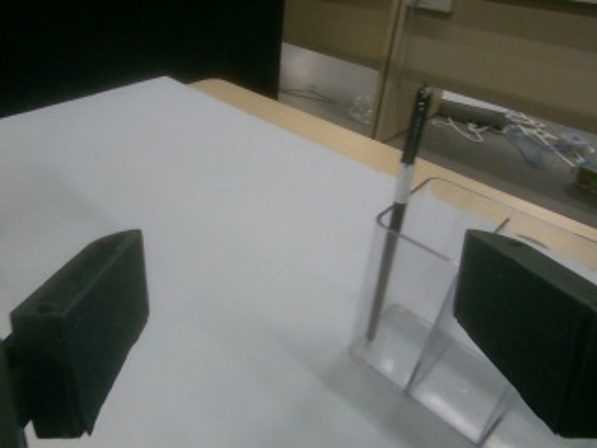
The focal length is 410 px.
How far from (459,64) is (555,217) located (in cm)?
129.5

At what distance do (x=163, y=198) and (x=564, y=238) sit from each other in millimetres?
301

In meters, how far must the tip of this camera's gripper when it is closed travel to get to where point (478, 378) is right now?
0.14

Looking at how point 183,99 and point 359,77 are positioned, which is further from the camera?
point 359,77

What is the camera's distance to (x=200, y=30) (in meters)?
1.19

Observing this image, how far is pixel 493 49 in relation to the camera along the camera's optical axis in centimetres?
143.2

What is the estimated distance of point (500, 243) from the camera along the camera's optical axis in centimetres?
9.3

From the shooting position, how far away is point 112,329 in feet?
0.24

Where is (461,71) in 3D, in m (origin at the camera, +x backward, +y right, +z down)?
(-1.538, 0.595, -0.558)

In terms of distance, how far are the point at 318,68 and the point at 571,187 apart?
1581mm

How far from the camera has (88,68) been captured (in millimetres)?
962

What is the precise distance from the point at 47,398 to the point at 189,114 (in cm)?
49.1

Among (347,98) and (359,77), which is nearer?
(347,98)

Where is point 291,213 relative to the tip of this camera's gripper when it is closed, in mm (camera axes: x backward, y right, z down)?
(-250, -6, -18)

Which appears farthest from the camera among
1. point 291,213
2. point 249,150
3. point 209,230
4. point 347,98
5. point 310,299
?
point 347,98

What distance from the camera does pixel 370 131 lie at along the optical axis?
6.084ft

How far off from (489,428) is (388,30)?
163.4cm

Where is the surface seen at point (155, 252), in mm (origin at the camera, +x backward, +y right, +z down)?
(-309, -112, 23)

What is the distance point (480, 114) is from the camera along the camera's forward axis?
2152 mm

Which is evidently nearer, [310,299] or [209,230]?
[310,299]

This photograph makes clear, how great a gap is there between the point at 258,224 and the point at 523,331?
0.908 ft

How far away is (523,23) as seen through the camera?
134.1cm

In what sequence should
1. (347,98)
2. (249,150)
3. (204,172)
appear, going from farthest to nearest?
1. (347,98)
2. (249,150)
3. (204,172)

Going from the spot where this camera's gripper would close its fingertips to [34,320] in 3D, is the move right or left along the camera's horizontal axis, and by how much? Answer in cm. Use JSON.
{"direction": "left", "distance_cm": 3.7}

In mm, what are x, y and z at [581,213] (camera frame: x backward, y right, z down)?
(-1581, 1039, -37)

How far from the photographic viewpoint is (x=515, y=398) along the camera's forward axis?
18.3 cm

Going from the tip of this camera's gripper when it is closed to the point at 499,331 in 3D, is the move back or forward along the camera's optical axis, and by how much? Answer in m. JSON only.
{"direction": "back", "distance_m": 0.024}
